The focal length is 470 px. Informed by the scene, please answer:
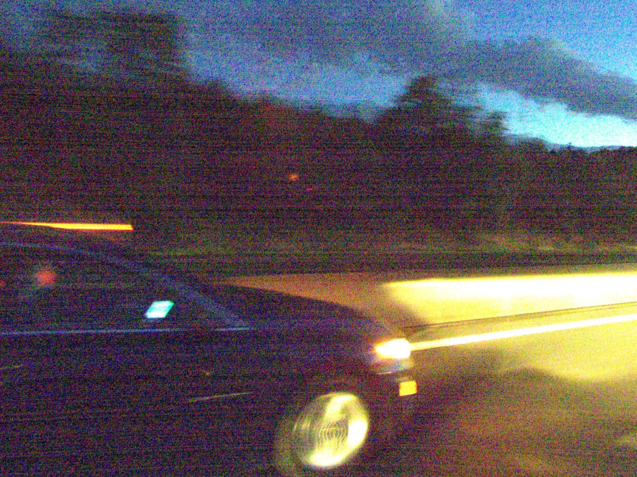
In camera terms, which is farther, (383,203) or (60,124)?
(383,203)

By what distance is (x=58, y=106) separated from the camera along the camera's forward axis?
81.8 ft

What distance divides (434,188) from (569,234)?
1745 cm

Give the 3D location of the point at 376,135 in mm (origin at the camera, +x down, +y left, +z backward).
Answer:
(-9609, -5650, -45182)

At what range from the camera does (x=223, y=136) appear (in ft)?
107

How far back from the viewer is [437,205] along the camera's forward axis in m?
37.9

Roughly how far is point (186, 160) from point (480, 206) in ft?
82.7

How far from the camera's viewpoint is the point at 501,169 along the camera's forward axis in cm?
3933

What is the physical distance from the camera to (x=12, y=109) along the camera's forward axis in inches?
1027

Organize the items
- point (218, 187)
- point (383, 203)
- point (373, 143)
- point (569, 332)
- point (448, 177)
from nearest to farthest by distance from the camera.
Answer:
point (569, 332) < point (218, 187) < point (383, 203) < point (373, 143) < point (448, 177)

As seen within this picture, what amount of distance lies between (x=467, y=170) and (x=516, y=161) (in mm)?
5413

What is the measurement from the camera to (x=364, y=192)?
3520cm

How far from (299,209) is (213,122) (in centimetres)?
825

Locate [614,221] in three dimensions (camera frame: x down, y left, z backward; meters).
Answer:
(-1.85, -33.67, -52.45)

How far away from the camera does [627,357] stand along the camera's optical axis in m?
5.64

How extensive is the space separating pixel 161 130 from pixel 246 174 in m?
6.30

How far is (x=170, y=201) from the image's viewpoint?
29.8 m

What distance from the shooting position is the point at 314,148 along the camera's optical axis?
106ft

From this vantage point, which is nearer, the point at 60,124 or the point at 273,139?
the point at 60,124

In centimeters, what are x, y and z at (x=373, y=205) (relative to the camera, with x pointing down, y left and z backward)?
(-244, -410, -3514)

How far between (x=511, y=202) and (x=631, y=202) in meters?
20.4

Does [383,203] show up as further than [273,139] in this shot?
Yes

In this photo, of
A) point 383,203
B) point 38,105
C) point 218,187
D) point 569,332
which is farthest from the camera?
point 383,203
